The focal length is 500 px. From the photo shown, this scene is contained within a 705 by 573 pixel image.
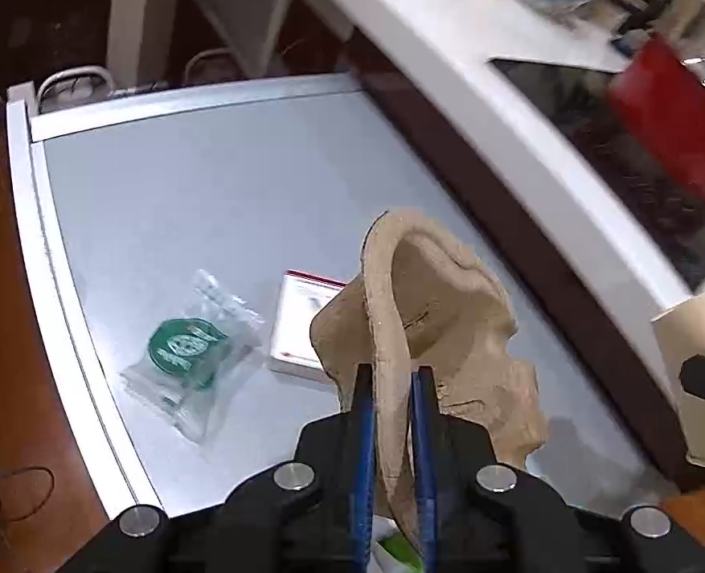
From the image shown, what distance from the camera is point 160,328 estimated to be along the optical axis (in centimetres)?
28.0

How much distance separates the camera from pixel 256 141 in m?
0.434

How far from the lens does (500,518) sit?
70 mm

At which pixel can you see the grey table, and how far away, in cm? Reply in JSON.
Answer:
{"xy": [206, 177], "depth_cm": 39.2}

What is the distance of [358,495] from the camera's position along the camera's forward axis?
77mm

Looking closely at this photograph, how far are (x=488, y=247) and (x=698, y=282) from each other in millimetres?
202

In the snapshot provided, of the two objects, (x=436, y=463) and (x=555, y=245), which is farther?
(x=555, y=245)

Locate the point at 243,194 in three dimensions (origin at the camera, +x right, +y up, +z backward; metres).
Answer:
(-0.091, 0.075, -0.395)

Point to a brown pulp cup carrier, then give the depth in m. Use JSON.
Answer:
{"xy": [447, 337], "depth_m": 0.167}

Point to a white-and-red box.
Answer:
(300, 322)

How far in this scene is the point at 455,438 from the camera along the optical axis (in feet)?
0.299

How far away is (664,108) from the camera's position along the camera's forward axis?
38.7 centimetres

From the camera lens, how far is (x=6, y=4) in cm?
86.1

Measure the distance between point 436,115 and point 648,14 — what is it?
266mm

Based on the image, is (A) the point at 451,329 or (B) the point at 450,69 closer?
(A) the point at 451,329

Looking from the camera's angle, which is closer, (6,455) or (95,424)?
(95,424)

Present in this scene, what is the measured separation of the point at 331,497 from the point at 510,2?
2.430ft

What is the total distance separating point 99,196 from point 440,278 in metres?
0.306

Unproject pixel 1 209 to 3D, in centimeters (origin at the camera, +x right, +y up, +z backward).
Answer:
(-91.7, 18.6, -103.1)

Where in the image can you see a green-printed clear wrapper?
(194, 345)

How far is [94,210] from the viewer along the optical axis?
33.8cm
